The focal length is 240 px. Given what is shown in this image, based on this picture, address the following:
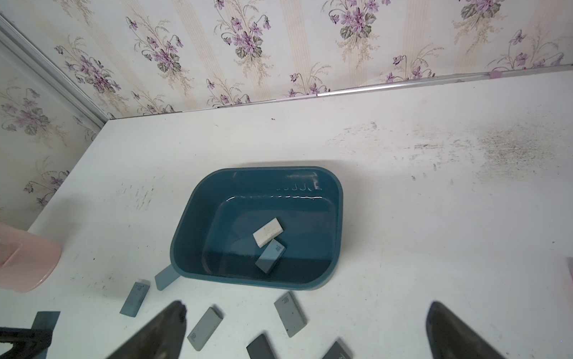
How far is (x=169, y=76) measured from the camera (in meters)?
0.629

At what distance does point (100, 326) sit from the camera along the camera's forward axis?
400 millimetres

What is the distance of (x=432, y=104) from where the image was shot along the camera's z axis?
1.489 ft

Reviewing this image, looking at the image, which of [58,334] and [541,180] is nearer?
[541,180]

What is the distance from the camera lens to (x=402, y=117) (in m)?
0.456

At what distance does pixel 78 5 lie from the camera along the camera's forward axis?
533 mm

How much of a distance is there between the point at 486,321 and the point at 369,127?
1.072ft

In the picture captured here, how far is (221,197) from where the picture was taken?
448mm

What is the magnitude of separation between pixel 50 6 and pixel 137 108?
0.249m

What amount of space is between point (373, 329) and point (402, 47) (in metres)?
0.491

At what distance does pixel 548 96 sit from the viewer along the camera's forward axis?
39.4 cm

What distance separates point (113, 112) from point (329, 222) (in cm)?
73.7

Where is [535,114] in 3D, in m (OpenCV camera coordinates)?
(0.426, -0.104, 0.383)

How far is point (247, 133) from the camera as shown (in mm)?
551

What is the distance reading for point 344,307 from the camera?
31.4 cm

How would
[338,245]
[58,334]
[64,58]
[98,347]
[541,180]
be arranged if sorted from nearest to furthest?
[338,245], [541,180], [98,347], [58,334], [64,58]

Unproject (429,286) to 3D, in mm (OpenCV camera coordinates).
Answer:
(184, 127, 298)

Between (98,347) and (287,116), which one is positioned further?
(287,116)

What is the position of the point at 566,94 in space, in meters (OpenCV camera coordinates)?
(0.489, -0.139, 0.387)

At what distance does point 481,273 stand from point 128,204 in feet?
2.067

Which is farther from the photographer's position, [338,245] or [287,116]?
[287,116]

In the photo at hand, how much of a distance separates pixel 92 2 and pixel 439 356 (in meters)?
0.748

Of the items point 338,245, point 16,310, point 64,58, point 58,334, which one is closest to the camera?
point 338,245
